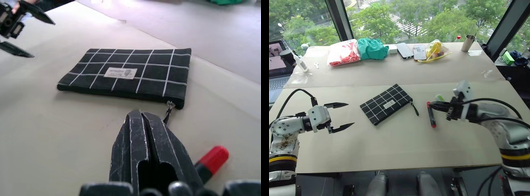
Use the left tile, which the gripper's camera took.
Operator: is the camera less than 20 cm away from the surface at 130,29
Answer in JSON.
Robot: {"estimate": false}
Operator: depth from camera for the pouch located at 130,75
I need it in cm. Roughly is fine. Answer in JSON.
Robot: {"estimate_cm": 25}
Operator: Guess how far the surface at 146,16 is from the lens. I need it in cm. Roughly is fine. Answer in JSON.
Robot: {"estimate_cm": 42}
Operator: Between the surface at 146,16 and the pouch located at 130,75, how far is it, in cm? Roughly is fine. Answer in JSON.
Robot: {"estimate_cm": 25}
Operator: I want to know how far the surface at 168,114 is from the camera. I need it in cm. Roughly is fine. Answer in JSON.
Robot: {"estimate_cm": 20}
